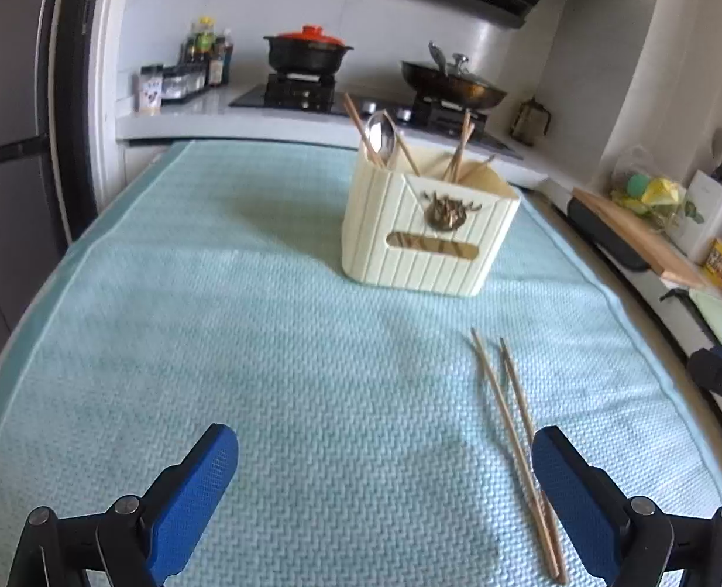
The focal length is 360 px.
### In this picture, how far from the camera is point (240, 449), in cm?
21.3 cm.

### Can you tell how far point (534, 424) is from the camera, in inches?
10.6 in or so.

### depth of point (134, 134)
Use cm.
Somewhere near 63.0 cm.

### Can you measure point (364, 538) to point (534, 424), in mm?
Looks like 177 mm.

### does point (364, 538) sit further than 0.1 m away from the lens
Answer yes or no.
Yes.

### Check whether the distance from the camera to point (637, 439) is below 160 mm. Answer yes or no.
No.

